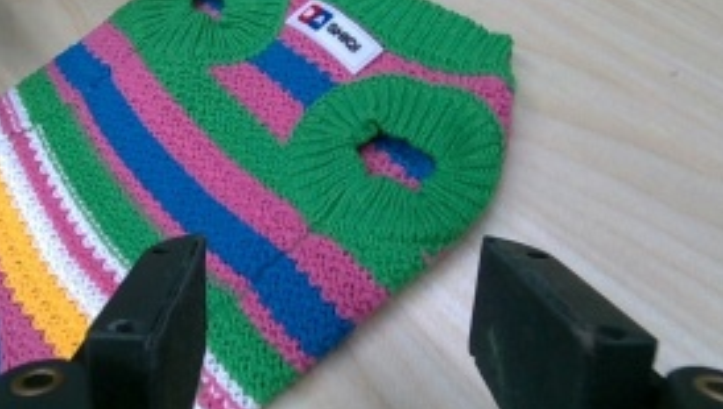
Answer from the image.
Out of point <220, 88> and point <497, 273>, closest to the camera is point <497, 273>.
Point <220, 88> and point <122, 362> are 15.0cm apart.
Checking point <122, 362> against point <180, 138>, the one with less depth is point <122, 362>.
